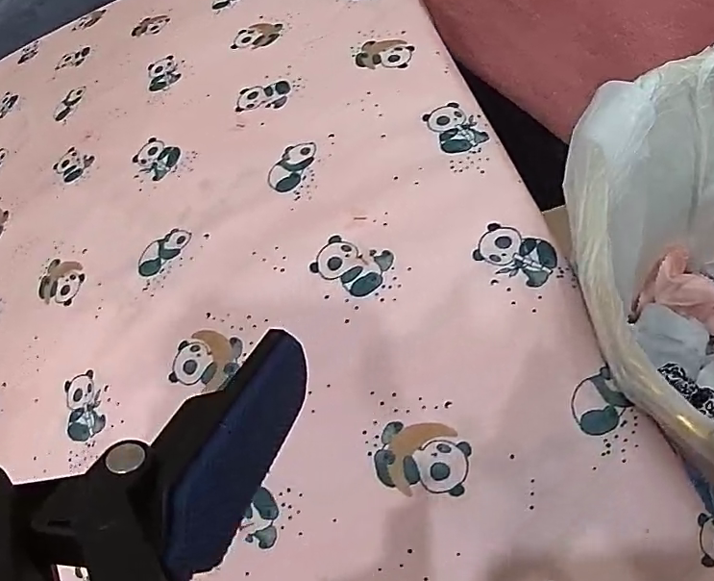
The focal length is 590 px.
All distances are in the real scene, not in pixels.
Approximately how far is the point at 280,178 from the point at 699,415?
0.22 metres

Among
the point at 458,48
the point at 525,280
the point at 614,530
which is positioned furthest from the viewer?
the point at 458,48

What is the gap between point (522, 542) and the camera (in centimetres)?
18.2

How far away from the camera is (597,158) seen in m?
0.22

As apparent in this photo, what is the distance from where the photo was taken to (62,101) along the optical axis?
39.1 centimetres

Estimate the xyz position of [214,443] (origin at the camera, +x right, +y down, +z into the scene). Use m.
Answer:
(-0.024, 0.025, 0.093)

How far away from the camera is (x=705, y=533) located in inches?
6.38

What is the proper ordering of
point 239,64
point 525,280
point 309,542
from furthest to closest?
point 239,64 > point 525,280 > point 309,542

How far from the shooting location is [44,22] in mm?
580

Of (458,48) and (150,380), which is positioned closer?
(150,380)

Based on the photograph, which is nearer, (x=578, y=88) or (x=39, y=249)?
(x=39, y=249)

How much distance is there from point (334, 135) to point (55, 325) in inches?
7.17

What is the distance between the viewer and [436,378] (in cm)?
21.9

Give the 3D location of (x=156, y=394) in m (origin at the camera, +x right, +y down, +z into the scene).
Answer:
(-0.090, 0.048, 0.249)

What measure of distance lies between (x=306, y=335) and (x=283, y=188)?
83 millimetres

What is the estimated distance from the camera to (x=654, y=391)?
0.576 ft

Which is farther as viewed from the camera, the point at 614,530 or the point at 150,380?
the point at 150,380

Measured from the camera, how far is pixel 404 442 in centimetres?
21.1

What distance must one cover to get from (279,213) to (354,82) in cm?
9.3

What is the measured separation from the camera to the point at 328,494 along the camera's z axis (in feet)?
0.69

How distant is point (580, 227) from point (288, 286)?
0.12m

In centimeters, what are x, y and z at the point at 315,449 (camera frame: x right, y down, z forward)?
(-1.8, 6.0, 21.9)
